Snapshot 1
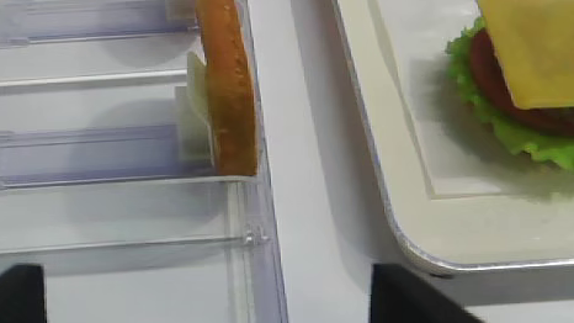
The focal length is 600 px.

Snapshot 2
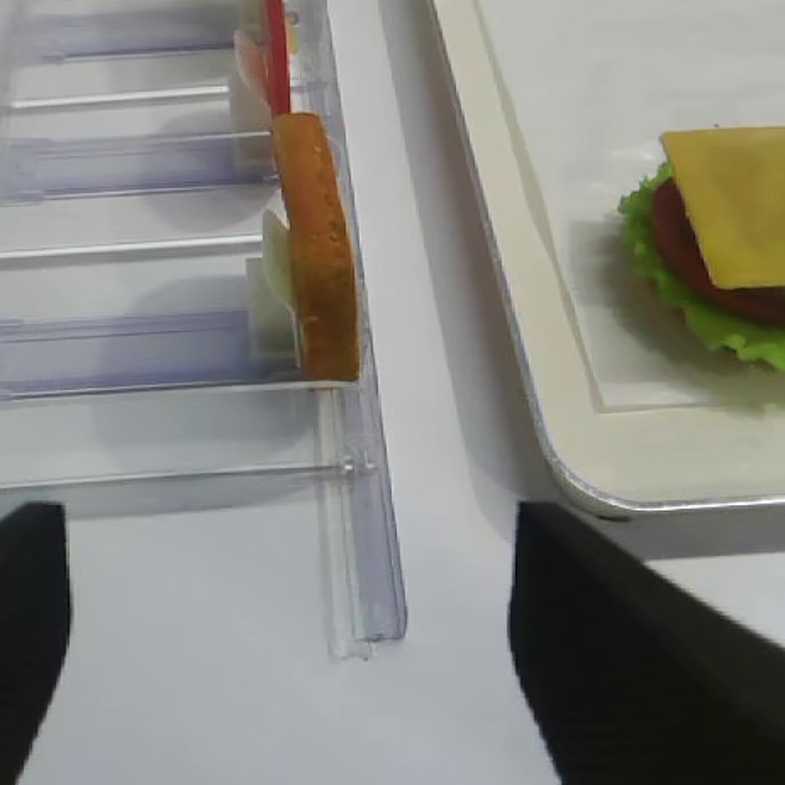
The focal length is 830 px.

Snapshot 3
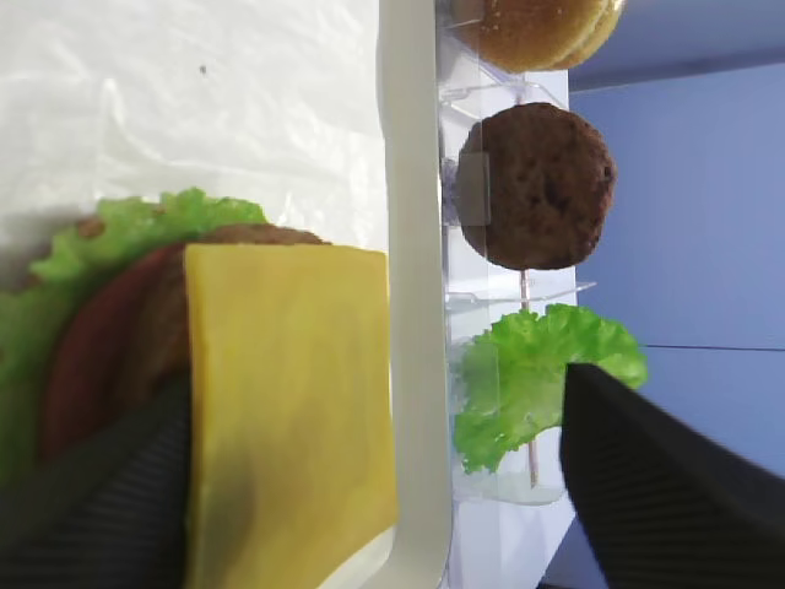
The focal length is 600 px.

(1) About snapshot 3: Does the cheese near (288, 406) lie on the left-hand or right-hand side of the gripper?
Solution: Left.
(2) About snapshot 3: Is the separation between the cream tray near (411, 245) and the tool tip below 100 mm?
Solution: no
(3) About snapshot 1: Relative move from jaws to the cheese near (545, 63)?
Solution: 172 mm right, 7 mm up and 200 mm forward from the fingertips.
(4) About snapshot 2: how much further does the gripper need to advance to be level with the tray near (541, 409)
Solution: About 176 mm, forward only.
